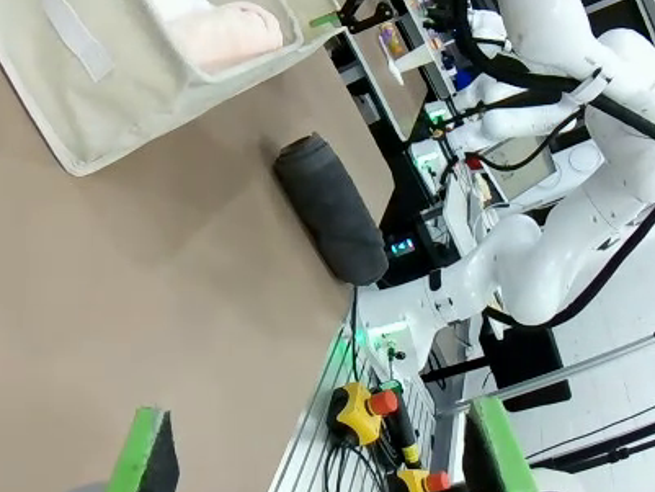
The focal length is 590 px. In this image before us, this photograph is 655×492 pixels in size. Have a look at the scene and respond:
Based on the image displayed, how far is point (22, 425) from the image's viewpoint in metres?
0.302

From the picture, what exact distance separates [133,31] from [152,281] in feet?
0.647

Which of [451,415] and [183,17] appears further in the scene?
[451,415]

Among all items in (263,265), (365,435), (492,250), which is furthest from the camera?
(492,250)

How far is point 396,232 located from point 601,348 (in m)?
1.549

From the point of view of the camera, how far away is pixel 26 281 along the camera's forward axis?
0.348 m

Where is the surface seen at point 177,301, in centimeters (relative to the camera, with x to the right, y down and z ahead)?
(-12.4, 4.6, 47.8)

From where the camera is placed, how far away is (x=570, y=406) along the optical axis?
2972 mm

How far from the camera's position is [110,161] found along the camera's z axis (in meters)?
0.440

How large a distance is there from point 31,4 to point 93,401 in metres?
0.282

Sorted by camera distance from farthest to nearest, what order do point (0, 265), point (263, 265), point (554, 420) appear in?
point (554, 420), point (263, 265), point (0, 265)

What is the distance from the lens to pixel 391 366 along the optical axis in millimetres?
1142

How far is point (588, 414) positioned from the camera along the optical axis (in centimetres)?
286.0

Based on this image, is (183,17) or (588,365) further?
(588,365)

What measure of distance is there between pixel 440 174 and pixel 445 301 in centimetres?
116.6

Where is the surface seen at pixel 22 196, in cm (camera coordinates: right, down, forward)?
(-20.8, -3.5, 36.8)

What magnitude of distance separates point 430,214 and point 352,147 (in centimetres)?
147.3

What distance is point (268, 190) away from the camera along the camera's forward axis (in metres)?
0.707

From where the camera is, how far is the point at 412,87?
2.589 metres

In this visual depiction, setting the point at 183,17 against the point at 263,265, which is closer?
the point at 183,17

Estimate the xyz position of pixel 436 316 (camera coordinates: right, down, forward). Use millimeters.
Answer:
(210, 134, 1121)

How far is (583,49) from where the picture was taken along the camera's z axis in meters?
0.591

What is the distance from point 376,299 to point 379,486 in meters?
0.372
